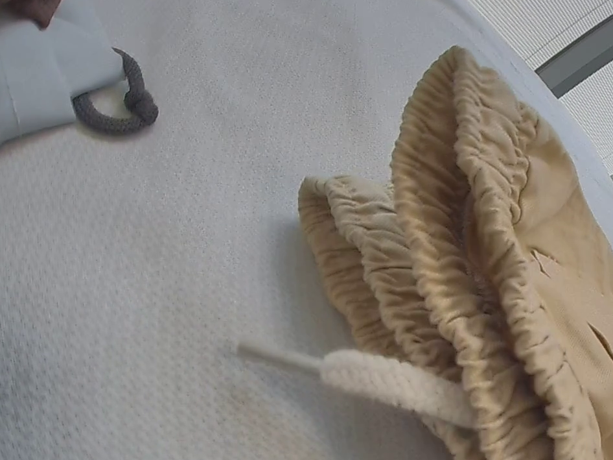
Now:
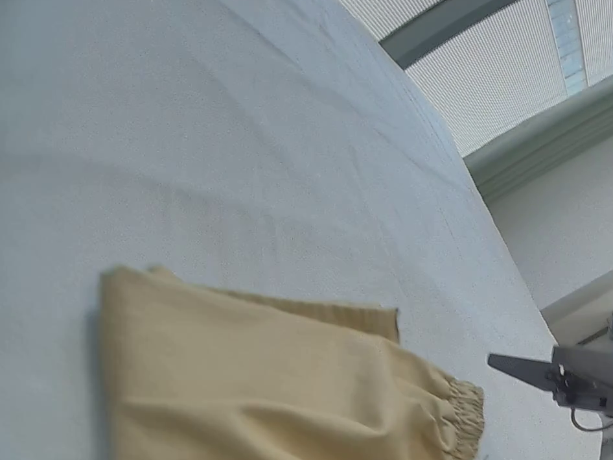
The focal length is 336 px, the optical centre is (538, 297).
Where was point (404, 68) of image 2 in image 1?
[554, 101]
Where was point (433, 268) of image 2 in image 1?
out of view
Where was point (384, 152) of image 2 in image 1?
[582, 177]
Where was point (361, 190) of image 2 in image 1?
[587, 207]
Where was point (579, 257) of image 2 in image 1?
out of view
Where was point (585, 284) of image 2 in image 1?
out of view
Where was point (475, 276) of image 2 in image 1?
out of view
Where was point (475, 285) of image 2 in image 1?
out of view
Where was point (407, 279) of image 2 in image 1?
out of view
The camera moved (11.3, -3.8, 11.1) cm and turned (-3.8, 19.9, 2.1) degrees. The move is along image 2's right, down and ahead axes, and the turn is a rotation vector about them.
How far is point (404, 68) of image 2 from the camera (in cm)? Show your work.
Match in image 1: (554, 101)
Lens distortion: too large to triangulate
Depth ≈ 107.8 cm
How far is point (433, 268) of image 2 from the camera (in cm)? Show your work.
Match in image 1: out of view, so can't triangulate
Depth ≈ 46.3 cm
